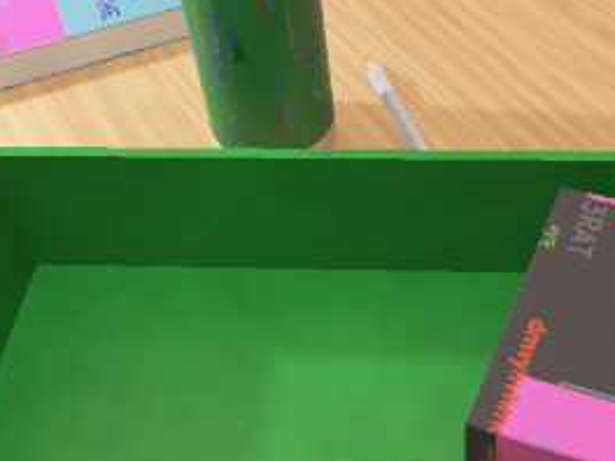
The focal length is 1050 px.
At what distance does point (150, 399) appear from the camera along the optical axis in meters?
0.456

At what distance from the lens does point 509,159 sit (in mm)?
429

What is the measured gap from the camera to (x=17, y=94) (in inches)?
24.22

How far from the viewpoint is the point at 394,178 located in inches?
17.52

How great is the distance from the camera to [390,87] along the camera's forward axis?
57.1cm

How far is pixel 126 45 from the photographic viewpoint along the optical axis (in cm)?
62.7

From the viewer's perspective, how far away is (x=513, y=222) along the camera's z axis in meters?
0.456

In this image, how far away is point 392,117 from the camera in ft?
1.837

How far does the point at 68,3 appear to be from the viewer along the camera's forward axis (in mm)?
633
